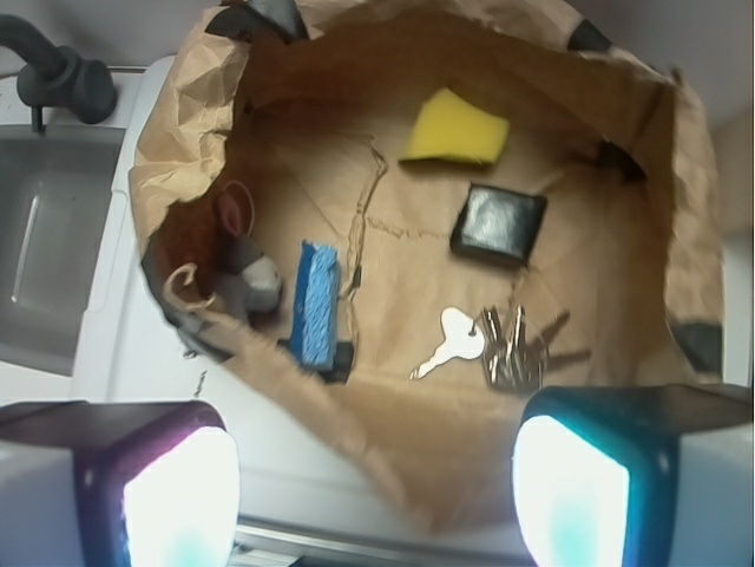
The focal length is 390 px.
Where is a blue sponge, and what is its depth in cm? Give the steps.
Pixel: (319, 278)
Endpoints: (294, 304), (336, 308)
Size in pixels = sqrt((336 - 294)^2 + (308 - 304)^2) = 42 px
Real size ≈ 2.4 cm
Depth = focal length * real size / size in pixels = 390 * 2.4 / 42 = 22.3 cm
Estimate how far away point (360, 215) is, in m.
0.260
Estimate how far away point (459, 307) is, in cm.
25.0
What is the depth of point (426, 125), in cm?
23.4
